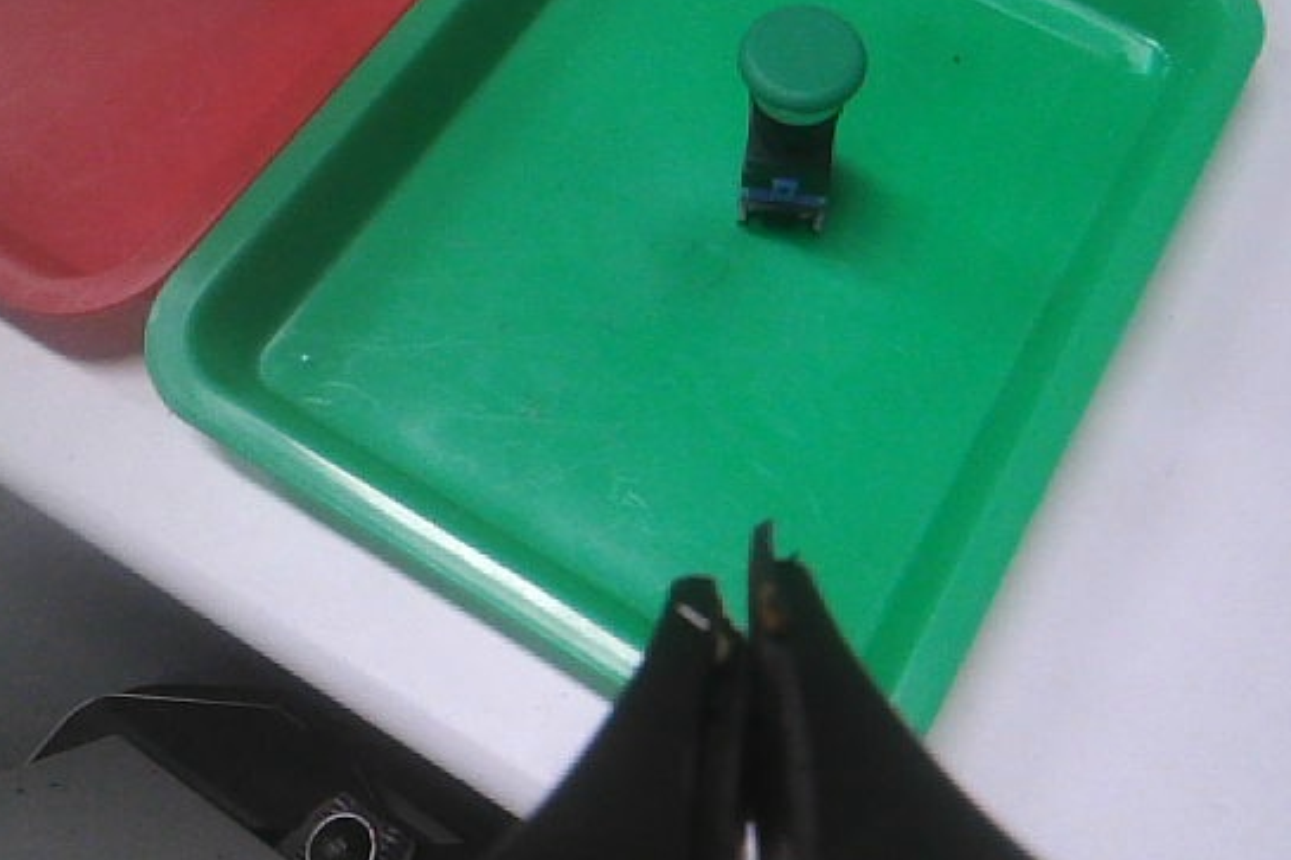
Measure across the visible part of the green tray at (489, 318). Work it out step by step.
Actual span ≈ 25.8 cm
Edge pixels: (369, 57), (1083, 405)
Span in pixels = √((1083 − 369)² + (405 − 57)²) = 794 px
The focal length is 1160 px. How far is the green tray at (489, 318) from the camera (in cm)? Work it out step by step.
Distance = focal length × actual span ÷ span in pixels = 1160 × 25.8 ÷ 794 = 37.7 cm
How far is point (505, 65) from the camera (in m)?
0.428
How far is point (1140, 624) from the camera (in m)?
0.352
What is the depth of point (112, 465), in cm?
35.7
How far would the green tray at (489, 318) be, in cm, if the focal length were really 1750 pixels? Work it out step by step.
Distance = focal length × actual span ÷ span in pixels = 1750 × 25.8 ÷ 794 = 56.9 cm
